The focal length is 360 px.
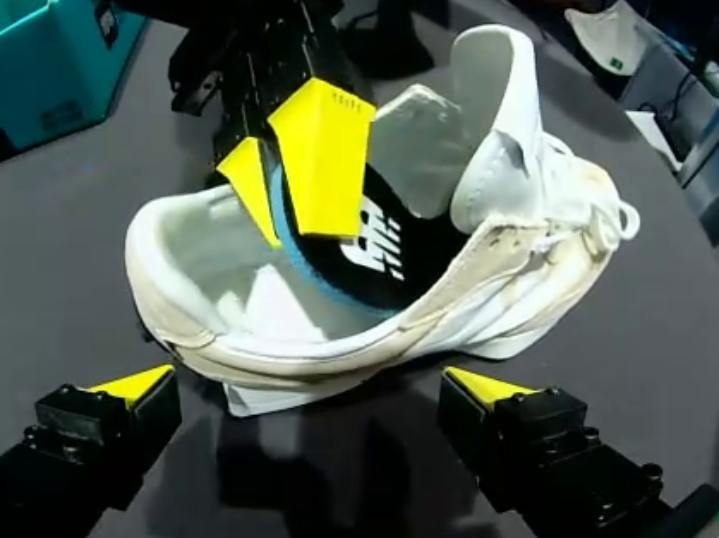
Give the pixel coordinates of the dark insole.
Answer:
(362, 242)

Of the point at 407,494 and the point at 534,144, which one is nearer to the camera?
the point at 534,144

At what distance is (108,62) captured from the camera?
270mm

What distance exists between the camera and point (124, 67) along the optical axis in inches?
12.26

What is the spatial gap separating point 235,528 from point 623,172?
0.433 m

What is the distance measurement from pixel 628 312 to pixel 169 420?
0.295 metres

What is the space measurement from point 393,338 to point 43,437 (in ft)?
0.335

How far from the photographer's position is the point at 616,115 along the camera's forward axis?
339mm

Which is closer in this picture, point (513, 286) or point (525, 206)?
point (525, 206)

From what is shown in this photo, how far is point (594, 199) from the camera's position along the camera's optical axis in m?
0.162

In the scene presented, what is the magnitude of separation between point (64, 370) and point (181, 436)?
0.313 feet

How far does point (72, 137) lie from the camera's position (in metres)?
0.262

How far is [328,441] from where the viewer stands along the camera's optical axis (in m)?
0.177

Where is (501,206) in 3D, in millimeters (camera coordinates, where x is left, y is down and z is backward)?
(-43, -18, -103)

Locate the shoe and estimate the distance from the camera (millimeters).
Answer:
(527, 288), 159 millimeters

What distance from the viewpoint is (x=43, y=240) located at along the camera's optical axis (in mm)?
210

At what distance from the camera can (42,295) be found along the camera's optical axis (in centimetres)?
19.0

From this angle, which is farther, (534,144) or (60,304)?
(60,304)

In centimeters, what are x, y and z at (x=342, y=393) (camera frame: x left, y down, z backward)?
(0.8, 6.7, -18.9)
